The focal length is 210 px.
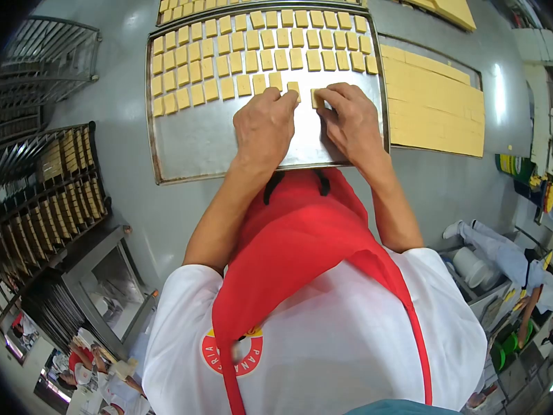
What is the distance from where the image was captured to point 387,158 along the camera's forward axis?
0.29 m

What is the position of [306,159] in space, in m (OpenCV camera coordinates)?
(0.052, -0.085, 0.367)

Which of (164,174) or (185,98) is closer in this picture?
(185,98)

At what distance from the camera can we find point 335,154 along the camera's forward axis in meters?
0.36

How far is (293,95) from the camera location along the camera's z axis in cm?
28.4

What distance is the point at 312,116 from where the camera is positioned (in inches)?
13.29

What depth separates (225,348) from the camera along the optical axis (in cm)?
17.1

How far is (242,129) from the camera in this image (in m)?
0.28

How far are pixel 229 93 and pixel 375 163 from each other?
0.853ft

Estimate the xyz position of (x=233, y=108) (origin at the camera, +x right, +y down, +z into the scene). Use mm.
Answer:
(-74, -167, 329)

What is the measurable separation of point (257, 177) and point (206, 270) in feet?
0.51

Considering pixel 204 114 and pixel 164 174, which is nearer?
pixel 204 114

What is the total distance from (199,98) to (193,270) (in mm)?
283

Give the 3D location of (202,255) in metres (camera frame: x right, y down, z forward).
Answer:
(-0.126, 0.080, 0.339)

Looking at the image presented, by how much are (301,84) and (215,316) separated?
0.37 metres

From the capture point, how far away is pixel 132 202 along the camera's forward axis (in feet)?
4.57

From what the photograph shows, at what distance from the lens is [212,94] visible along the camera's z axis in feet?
1.04

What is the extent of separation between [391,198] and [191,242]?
342 mm

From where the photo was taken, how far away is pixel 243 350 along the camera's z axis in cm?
16.6

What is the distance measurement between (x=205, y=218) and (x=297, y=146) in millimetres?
197
